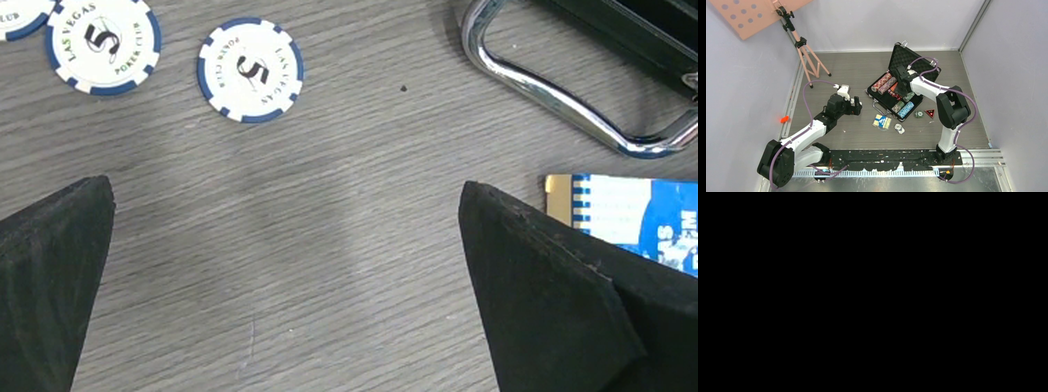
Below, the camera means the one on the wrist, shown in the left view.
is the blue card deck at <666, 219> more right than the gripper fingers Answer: Yes
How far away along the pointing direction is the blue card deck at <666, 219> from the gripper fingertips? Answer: 40 mm
